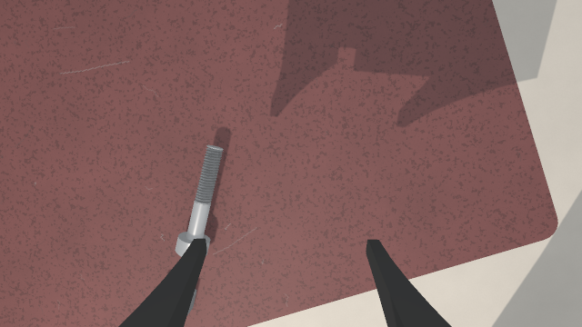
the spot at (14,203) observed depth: 24.9 centimeters
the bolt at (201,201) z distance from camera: 21.9 centimeters
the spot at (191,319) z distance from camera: 24.6 centimeters
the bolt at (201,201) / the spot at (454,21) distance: 21.2 centimeters
